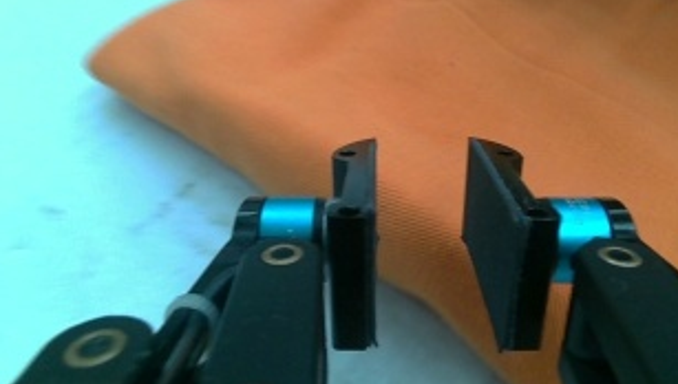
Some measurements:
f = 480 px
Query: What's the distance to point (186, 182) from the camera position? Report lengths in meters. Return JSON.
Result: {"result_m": 0.175}
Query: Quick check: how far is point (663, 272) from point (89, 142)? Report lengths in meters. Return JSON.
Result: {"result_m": 0.187}
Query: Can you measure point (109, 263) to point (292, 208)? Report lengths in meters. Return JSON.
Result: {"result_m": 0.097}
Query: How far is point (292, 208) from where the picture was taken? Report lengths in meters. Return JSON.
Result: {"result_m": 0.089}
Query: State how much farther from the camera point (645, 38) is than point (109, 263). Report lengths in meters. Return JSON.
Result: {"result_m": 0.042}
